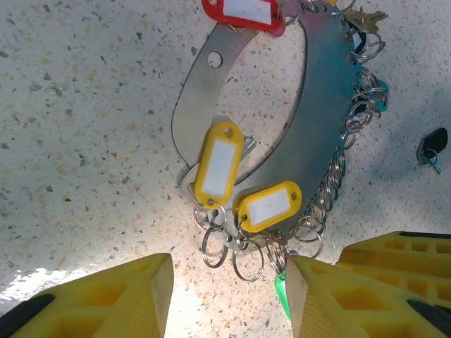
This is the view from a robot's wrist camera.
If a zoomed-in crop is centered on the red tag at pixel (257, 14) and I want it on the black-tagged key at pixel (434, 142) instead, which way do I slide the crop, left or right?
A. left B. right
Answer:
B. right
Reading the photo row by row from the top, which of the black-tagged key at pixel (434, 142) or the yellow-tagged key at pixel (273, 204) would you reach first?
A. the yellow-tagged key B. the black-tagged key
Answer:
B. the black-tagged key
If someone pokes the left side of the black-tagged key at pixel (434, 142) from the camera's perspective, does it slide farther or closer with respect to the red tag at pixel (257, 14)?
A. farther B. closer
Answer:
A. farther
